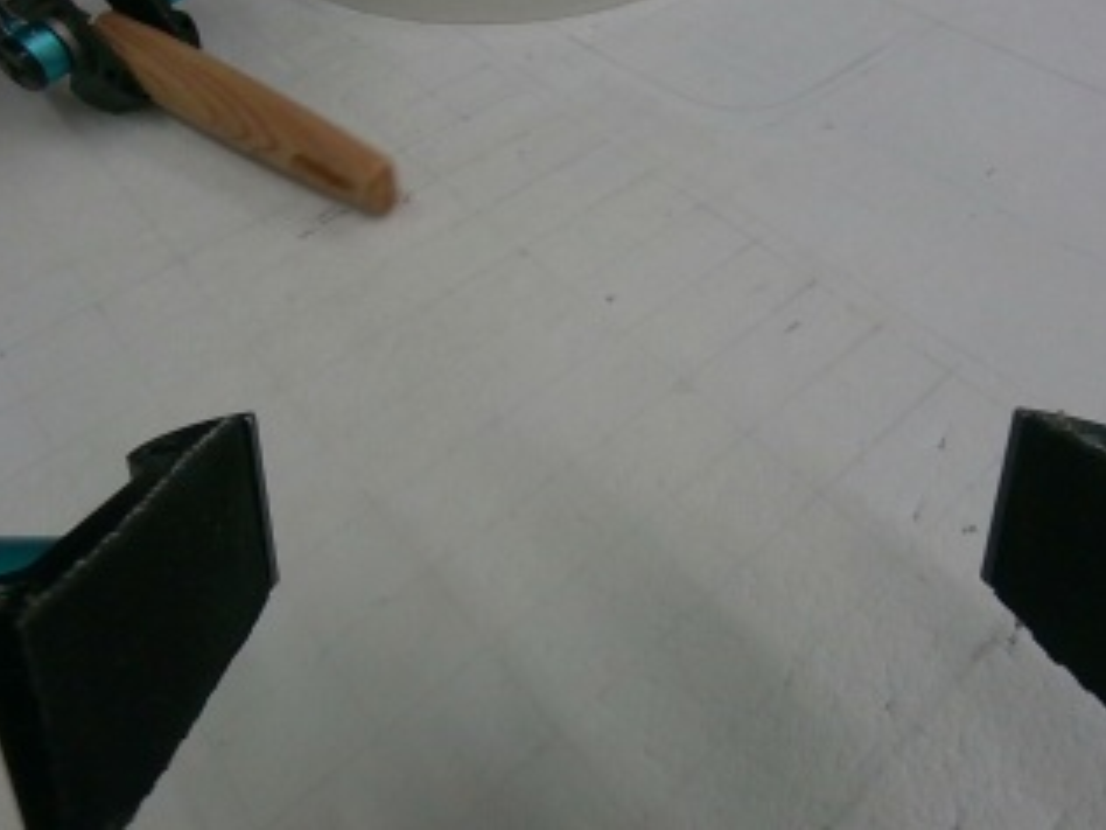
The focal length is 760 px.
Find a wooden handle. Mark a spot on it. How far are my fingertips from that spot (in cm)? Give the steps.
Where the fingertips would meet: at (604, 453), depth ≈ 11.2 cm
Wooden handle: at (194, 85), depth ≈ 22.2 cm
Ahead = object depth - fingertip depth = 22.2 - 11.2 = 11.0 cm
Right of the fingertips ≈ -11.1 cm
Down from the fingertips ≈ -10.1 cm
Straight-line distance = √(ahead² + right² + down²) = √(11.0² + (-11.1)² + (-10.1)²) = 18.6 cm
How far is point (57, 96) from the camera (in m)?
0.255
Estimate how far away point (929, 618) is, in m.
0.137
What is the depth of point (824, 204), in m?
0.206
